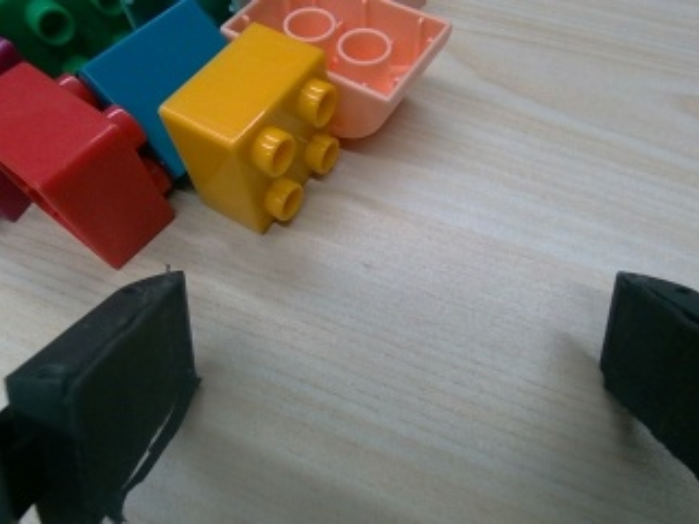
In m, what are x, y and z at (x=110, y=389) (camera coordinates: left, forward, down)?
(0.030, 0.061, 0.016)

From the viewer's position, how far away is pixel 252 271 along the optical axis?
112mm

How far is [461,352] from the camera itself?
0.101m

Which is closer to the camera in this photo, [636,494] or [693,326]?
[693,326]

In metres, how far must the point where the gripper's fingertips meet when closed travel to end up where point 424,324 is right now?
0.012

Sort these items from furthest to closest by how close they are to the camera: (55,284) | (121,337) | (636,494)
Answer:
1. (55,284)
2. (636,494)
3. (121,337)

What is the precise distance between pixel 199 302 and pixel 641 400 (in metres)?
0.089

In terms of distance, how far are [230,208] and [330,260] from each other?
0.088 ft

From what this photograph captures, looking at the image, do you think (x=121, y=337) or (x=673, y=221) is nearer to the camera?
(x=121, y=337)

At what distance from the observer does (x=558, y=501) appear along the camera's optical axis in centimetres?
8.8

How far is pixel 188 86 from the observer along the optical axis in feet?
0.310

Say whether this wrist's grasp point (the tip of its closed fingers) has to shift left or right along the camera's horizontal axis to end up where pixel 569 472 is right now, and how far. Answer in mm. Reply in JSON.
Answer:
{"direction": "right", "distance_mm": 32}

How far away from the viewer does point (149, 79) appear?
0.342 feet

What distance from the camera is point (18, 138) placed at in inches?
3.53

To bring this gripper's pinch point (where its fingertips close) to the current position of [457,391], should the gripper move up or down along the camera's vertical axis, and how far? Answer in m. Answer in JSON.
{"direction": "down", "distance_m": 0.020}

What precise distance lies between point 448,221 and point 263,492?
0.073 meters

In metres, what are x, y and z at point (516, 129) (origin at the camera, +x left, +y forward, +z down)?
(-0.046, 0.131, -0.037)

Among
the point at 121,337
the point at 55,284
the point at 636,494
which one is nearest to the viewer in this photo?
the point at 121,337

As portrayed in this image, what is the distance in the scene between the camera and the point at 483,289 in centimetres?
10.8

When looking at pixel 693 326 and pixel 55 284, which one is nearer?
pixel 693 326

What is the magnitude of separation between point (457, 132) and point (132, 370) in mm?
102

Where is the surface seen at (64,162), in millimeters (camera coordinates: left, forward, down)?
(52, 87, -18)

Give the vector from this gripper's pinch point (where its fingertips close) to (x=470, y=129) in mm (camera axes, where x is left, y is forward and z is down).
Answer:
(-23, 19, -43)

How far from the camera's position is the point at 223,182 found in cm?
10.2

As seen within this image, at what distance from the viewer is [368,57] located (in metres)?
0.118

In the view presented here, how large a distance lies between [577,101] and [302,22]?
81 mm

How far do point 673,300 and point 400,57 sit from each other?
0.274 ft
